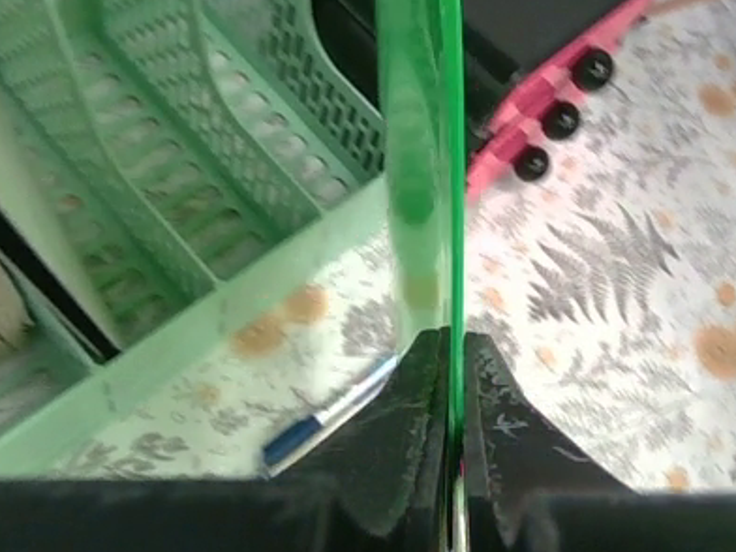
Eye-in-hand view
Which is farther away in this picture, the point at [716, 385] or the point at [27, 472]?
A. the point at [716, 385] B. the point at [27, 472]
A. the point at [716, 385]
distance camera the point at [340, 100]
A. 27 cm B. 58 cm
B. 58 cm
Range to the point at [201, 36]?
A. 29 cm B. 10 cm C. 50 cm D. 17 cm
C. 50 cm
What is the distance between the camera and the point at [592, 23]?
A. 323 cm B. 93 cm C. 50 cm D. 173 cm
C. 50 cm
Need depth of the point at [663, 449] from the camera.
A. 58 cm B. 116 cm
A. 58 cm
Guess how far the point at [184, 372] is from the lens.
A. 25 cm B. 11 cm C. 55 cm
C. 55 cm
